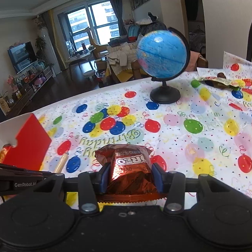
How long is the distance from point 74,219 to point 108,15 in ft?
16.602

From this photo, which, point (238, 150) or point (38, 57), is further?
point (38, 57)

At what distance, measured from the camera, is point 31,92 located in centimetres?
274.8

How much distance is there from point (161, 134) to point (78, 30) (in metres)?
5.022

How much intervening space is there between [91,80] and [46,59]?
2243mm

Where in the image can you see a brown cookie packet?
(127, 166)

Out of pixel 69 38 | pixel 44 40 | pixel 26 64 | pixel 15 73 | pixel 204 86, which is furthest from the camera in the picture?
pixel 69 38

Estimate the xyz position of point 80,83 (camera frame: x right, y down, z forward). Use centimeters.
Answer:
(-98.2, -91.6, 288.6)

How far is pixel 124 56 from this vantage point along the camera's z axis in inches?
67.69

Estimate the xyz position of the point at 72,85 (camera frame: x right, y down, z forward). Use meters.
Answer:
(-1.146, -0.870, 2.878)

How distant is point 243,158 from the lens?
0.709 feet

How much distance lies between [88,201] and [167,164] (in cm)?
22.5

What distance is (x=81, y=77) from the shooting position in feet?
10.393

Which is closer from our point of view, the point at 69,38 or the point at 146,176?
the point at 146,176

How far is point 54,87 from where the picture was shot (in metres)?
3.125

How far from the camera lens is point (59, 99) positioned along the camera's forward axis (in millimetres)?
2480

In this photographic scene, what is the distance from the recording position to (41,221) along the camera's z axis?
0.040 metres

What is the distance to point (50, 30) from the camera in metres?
3.376
